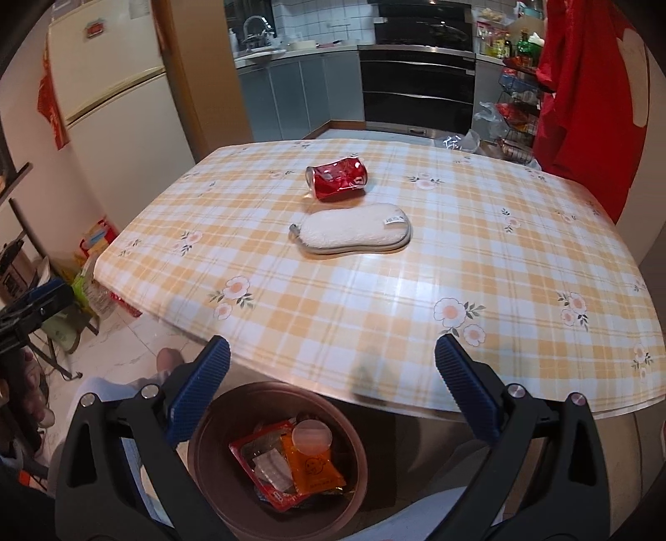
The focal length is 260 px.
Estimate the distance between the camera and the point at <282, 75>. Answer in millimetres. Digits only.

1314

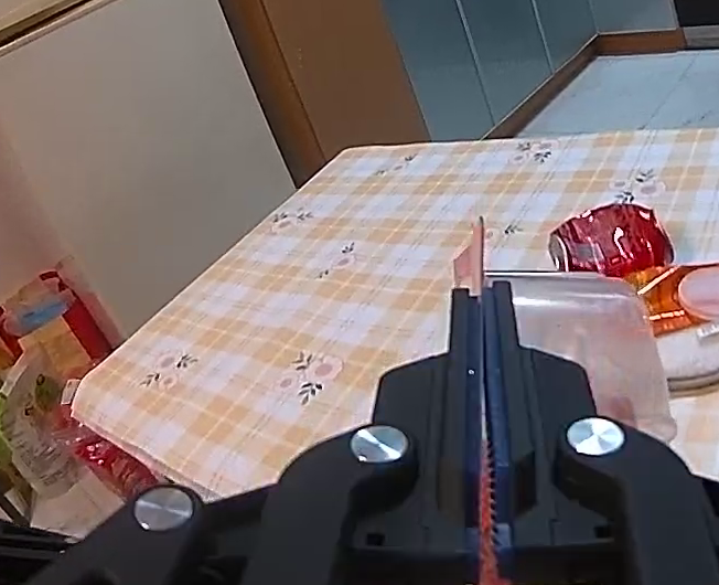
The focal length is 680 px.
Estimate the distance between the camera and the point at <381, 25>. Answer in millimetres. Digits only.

1407

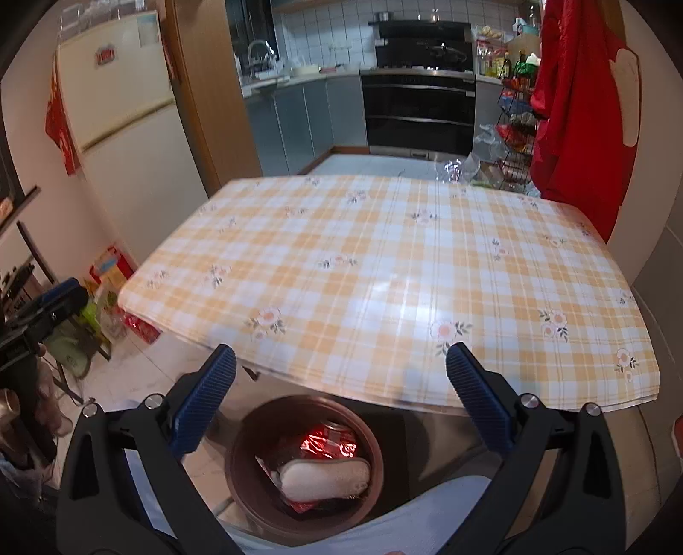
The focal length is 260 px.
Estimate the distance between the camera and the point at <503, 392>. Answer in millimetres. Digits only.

73

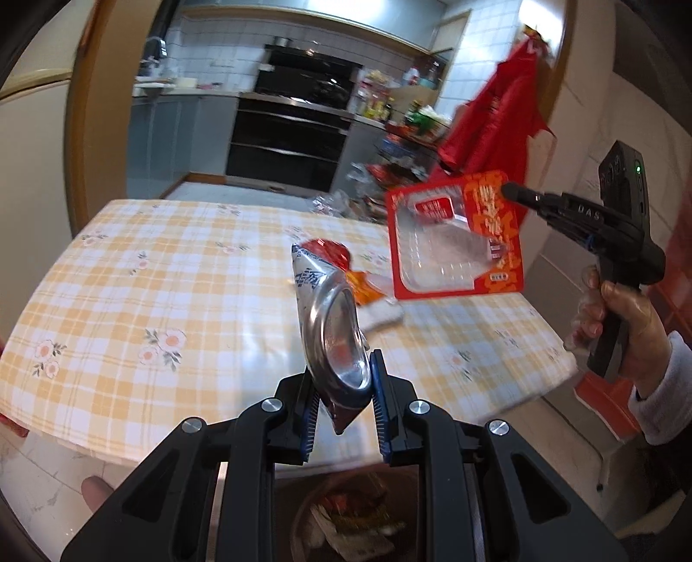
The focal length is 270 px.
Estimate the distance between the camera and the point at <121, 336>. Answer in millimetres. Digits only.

246

